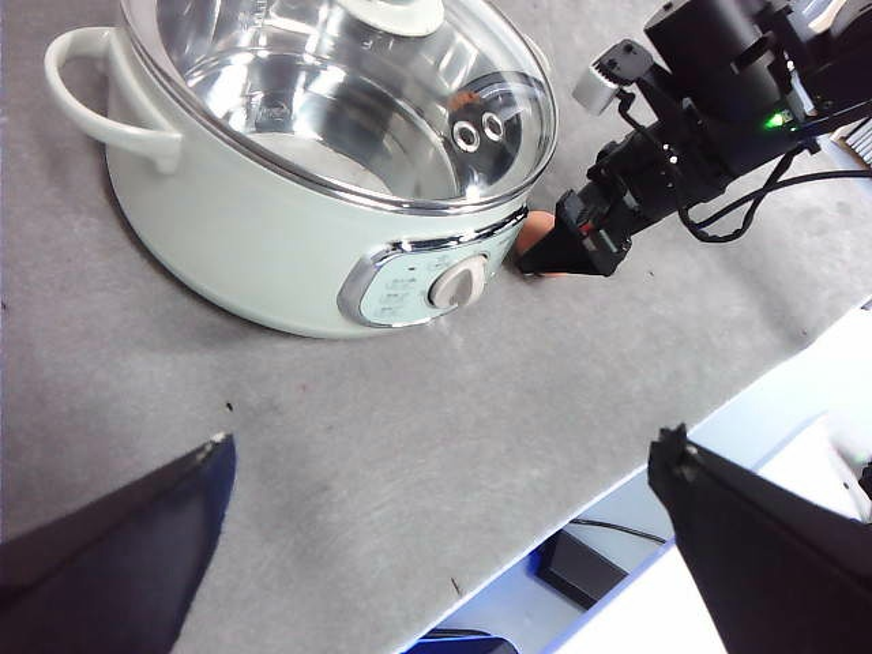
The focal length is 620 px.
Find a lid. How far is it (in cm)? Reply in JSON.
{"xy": [433, 121], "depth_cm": 43.6}
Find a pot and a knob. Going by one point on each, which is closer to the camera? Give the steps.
Pot: pixel (352, 119), depth ≈ 45.1 cm
Knob: pixel (458, 286), depth ≈ 34.0 cm
Compare the depths: 34.0 < 45.1
Answer: knob
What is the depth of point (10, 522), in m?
0.274
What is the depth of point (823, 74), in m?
0.324
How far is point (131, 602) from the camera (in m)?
0.094
